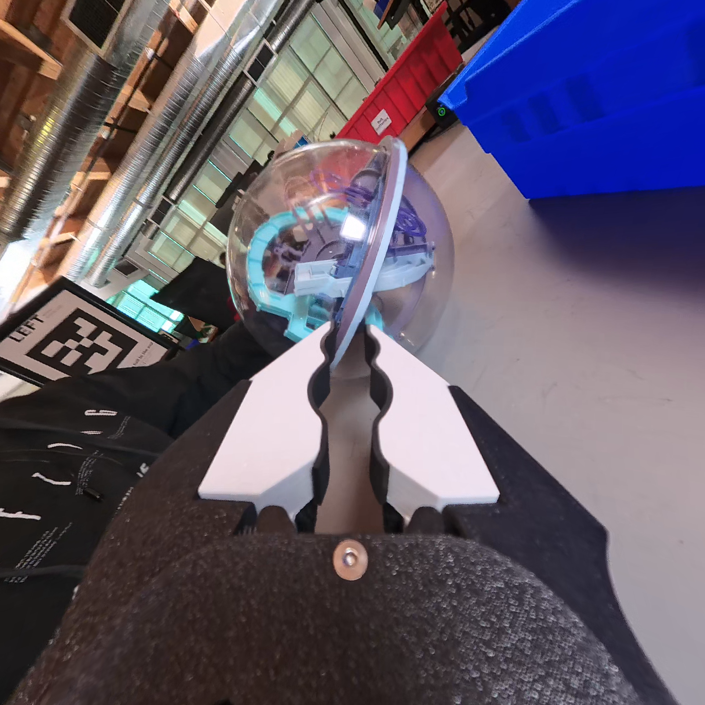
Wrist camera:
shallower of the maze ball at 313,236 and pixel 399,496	Pixel 399,496
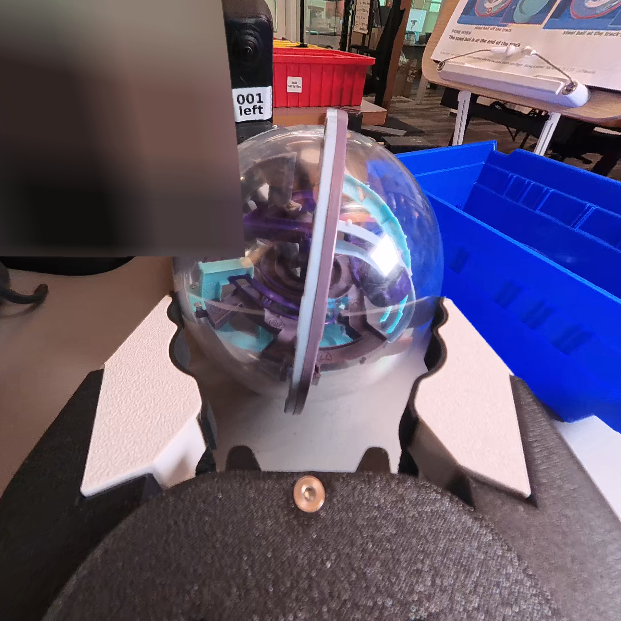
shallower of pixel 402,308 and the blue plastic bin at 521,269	Pixel 402,308
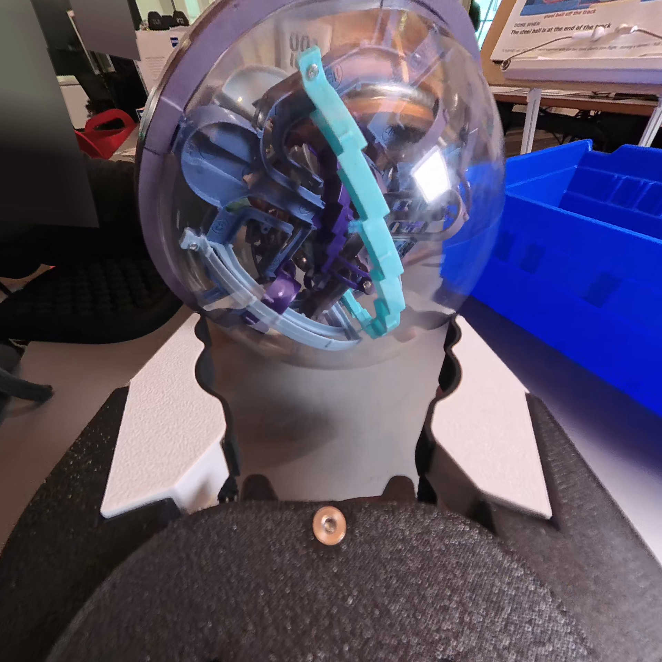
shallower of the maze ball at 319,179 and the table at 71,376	The maze ball
